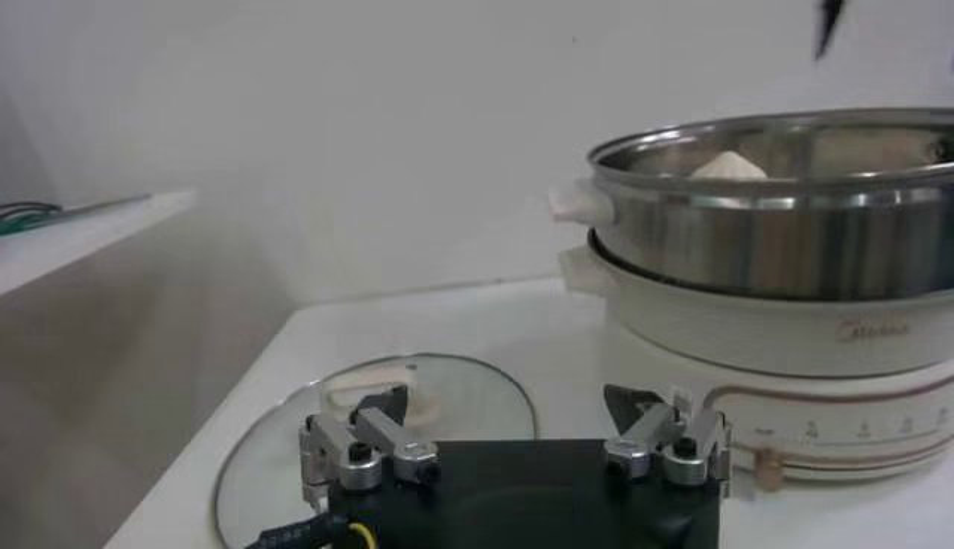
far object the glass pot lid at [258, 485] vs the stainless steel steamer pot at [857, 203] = The glass pot lid
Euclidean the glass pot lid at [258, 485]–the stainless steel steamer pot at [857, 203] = 19 in
